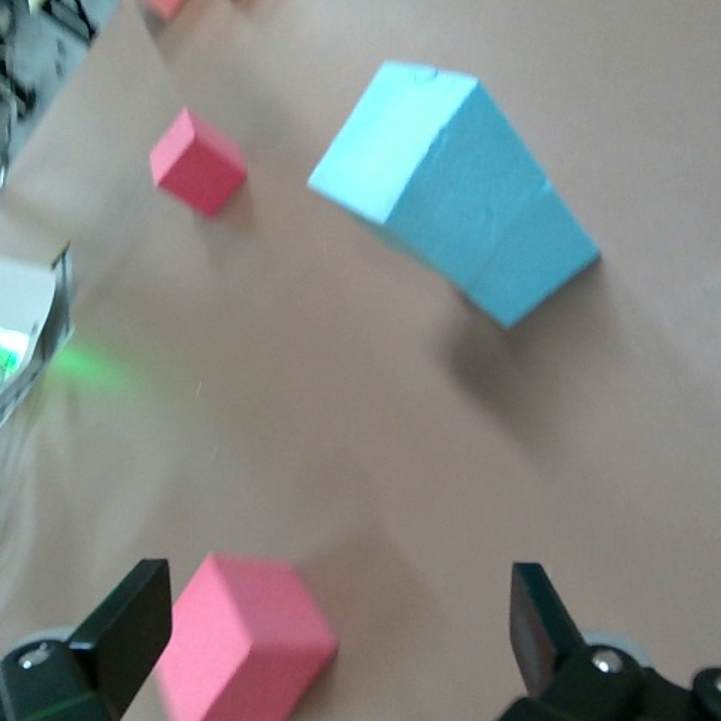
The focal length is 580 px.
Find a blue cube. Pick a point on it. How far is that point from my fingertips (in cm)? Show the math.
Where the fingertips would meet: pixel (345, 574), depth ≈ 16.4 cm
Blue cube: pixel (428, 164), depth ≈ 20.8 cm
Forward = object depth − fingertip depth = 20.8 − 16.4 = 4.4 cm
Right of the fingertips ≈ 2.7 cm
Down from the fingertips ≈ -13.1 cm
Total distance = √(forward² + right² + down²) = √(4.4² + 2.7² + (-13.1)²) = 14.1 cm
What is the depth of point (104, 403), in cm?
55.1
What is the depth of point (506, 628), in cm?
24.6
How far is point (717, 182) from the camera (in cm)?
25.8
